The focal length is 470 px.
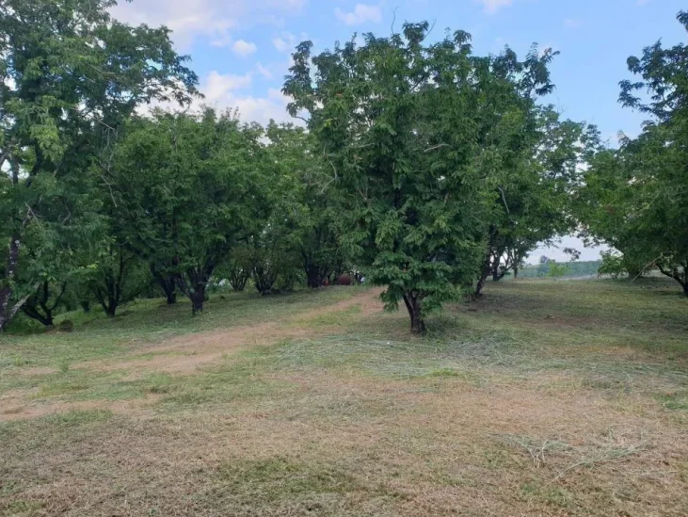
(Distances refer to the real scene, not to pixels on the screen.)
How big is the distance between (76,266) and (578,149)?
1796 centimetres

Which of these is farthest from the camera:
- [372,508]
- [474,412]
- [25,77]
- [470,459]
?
[25,77]

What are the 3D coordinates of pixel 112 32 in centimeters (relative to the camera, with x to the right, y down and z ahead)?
(-514, -501, 1053)

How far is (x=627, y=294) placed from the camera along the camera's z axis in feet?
58.2

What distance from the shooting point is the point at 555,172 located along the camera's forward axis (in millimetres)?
16495

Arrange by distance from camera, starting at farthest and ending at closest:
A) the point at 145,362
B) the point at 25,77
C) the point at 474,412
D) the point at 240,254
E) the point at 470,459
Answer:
the point at 240,254
the point at 25,77
the point at 145,362
the point at 474,412
the point at 470,459

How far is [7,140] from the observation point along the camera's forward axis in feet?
31.4

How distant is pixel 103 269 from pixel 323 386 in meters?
13.2

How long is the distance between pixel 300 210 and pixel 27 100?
8.16 m

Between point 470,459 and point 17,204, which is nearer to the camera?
point 470,459

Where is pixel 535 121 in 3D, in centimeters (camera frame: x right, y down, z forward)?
(641, -458, 1585)

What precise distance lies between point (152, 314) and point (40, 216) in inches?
262

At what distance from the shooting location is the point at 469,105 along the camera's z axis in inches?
416

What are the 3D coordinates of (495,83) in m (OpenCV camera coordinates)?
(4.23, -4.88, 13.19)

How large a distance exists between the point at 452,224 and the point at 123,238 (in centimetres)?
903

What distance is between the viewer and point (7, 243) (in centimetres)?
1075

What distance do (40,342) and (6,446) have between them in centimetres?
669

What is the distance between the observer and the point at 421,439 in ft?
12.8

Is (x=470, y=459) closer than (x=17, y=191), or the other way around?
(x=470, y=459)

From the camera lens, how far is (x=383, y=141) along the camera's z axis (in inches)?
329

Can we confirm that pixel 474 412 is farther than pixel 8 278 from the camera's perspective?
No

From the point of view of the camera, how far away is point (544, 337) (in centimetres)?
892

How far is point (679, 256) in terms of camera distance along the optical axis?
8.84 meters
